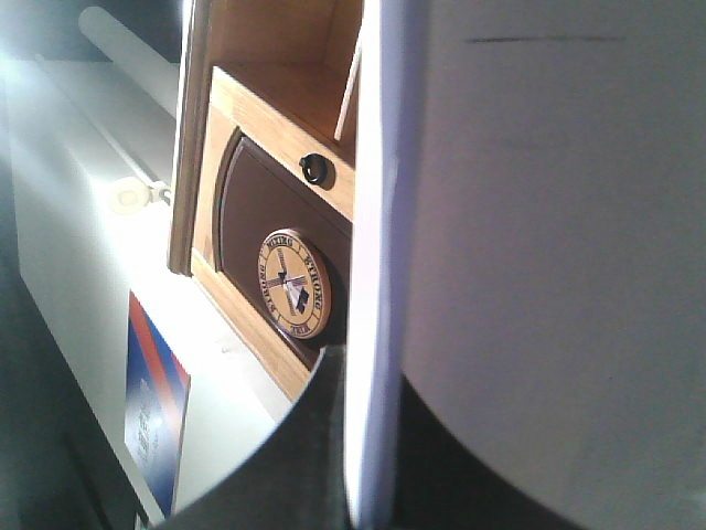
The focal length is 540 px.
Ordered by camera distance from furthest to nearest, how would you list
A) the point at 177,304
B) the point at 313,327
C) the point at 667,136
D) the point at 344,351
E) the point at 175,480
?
1. the point at 175,480
2. the point at 177,304
3. the point at 313,327
4. the point at 667,136
5. the point at 344,351

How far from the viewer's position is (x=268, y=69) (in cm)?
101.5

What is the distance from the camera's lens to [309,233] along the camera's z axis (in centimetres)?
87.4

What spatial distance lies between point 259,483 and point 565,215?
238mm

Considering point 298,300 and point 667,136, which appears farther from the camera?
point 298,300

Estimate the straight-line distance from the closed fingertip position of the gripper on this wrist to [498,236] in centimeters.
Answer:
16.0

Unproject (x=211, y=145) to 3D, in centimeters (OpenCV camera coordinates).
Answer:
(-28.3, -20.0, 107.0)

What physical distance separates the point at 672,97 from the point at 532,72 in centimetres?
8.9

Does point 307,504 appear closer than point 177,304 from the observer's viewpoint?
Yes

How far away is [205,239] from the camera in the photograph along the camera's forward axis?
1.175 m

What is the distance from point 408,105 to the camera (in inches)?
3.04

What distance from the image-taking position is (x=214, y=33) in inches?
37.89

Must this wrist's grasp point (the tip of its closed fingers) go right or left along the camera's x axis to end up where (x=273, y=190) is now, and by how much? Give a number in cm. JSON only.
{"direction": "left", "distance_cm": 14.2}

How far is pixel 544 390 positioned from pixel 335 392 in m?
0.222

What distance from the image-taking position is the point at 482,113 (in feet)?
0.906

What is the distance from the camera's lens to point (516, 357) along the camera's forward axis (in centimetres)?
28.2

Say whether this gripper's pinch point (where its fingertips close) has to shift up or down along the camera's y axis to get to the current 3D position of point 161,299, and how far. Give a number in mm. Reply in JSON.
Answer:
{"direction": "down", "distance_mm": 111}

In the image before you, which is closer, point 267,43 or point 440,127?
point 440,127

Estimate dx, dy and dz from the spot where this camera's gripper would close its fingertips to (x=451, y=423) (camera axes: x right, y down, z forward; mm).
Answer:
(28, 21, 38)

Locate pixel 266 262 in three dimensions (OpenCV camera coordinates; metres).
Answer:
(-0.157, 0.026, 0.957)

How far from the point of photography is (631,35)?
283mm

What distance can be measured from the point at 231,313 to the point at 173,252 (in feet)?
0.737

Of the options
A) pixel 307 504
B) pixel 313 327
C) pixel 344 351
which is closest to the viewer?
pixel 307 504

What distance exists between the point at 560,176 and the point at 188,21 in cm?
85.5

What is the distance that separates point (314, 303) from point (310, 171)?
0.209 meters

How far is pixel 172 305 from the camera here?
4.679 feet

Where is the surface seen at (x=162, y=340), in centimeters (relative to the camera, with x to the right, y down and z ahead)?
(-54.0, 26.1, 153.3)
